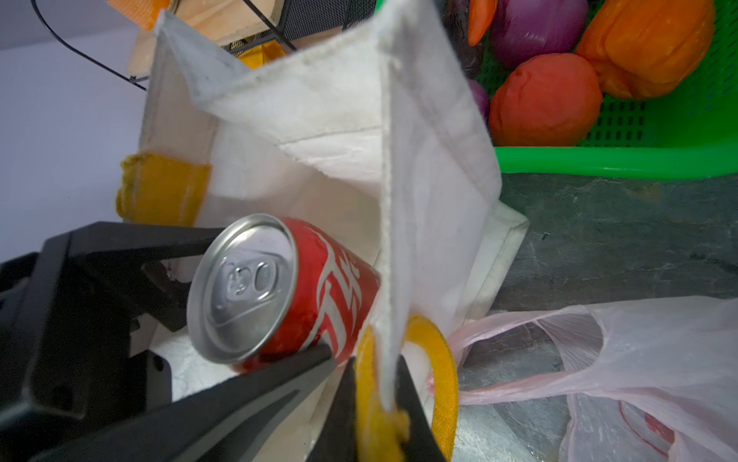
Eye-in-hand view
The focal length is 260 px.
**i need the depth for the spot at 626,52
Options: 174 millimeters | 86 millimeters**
174 millimeters

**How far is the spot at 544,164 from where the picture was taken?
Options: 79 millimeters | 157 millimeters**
157 millimeters

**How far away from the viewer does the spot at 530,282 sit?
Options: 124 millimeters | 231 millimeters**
231 millimeters

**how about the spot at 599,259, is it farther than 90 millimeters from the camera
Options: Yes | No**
Yes

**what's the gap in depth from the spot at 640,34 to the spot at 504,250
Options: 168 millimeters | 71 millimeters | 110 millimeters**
71 millimeters

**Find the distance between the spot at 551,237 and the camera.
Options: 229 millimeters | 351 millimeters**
229 millimeters

